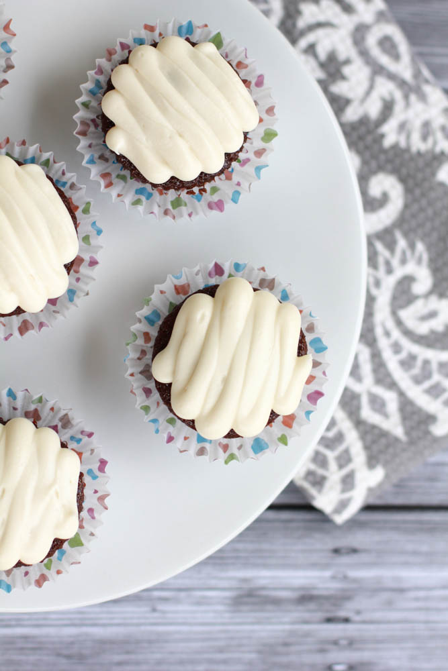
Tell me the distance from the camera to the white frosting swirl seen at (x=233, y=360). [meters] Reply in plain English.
0.320 metres or so.
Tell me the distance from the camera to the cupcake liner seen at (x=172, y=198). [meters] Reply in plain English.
0.339 metres or so.
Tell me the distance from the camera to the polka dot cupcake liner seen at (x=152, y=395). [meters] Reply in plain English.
0.340 metres or so.
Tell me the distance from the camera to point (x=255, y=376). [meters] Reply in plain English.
0.318 metres or so.
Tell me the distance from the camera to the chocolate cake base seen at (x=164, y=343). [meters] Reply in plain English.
0.334 metres or so.
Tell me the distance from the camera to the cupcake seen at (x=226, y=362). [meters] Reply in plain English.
0.320 metres or so.
